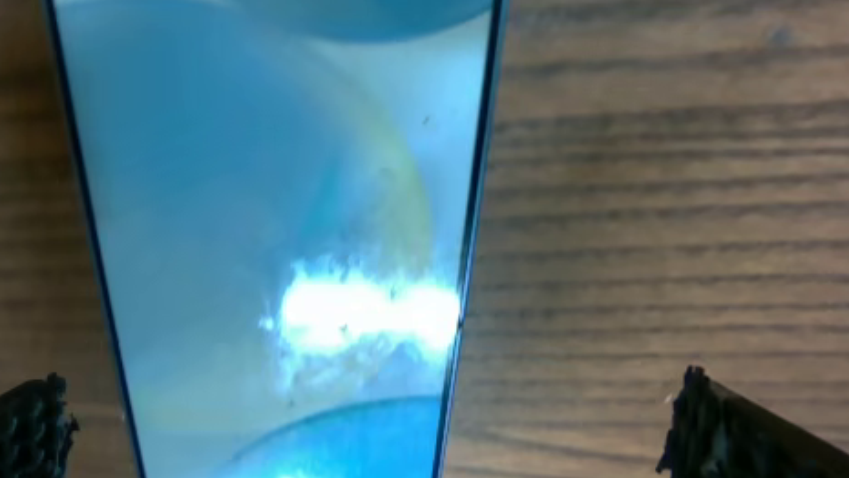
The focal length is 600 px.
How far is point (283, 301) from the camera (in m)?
0.122
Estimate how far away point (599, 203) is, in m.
0.122
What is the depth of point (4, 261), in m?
0.128
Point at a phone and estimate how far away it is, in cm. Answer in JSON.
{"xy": [278, 20], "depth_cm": 9.6}
